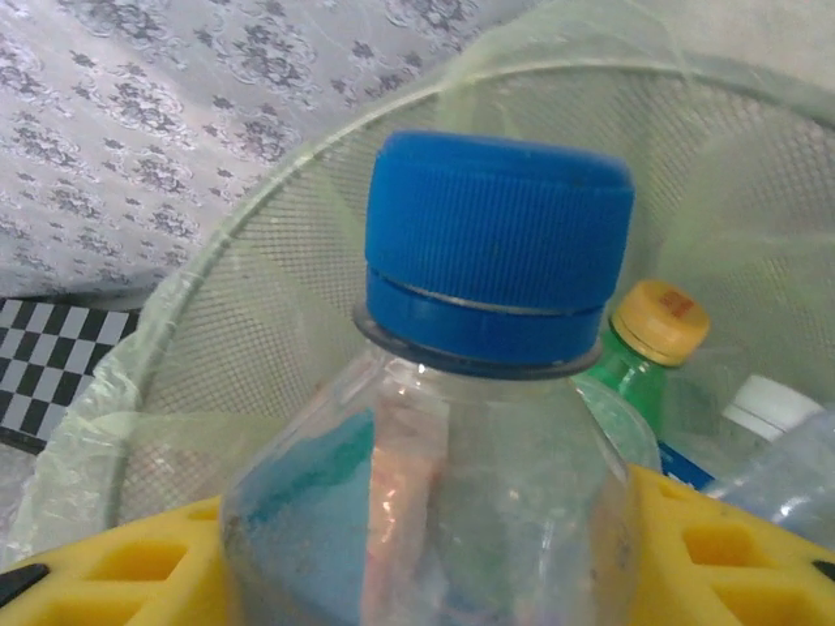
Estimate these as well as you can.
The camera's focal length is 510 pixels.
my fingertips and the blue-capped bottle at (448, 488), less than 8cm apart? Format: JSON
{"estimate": true}
